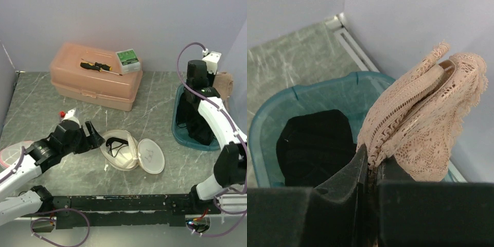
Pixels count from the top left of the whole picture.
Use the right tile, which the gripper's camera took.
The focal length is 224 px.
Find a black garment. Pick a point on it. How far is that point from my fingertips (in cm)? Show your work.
Where the fingertips would meet: pixel (377, 150), depth ≈ 14.9 cm
Black garment: pixel (313, 149), depth ≈ 32.4 cm
Forward = object depth - fingertip depth = 32.4 - 14.9 = 17.5 cm
Right of the fingertips ≈ -10.0 cm
Down from the fingertips ≈ 2.1 cm
Straight-line distance = √(forward² + right² + down²) = √(17.5² + (-10.0)² + 2.1²) = 20.3 cm
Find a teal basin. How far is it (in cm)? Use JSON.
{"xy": [262, 128], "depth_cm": 30.0}
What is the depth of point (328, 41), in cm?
47.3
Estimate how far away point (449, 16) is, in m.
0.300
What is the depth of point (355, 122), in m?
0.396
